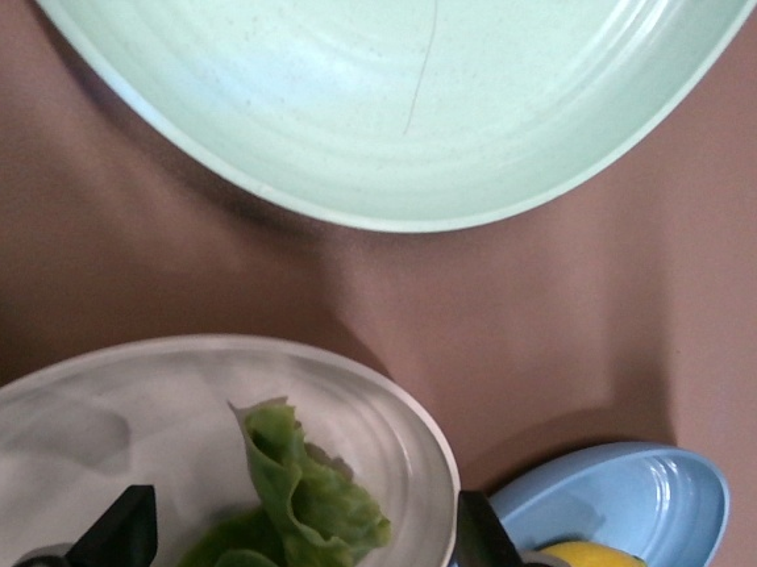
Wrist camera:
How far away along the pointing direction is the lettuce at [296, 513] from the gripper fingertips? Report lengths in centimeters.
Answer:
1.4 cm
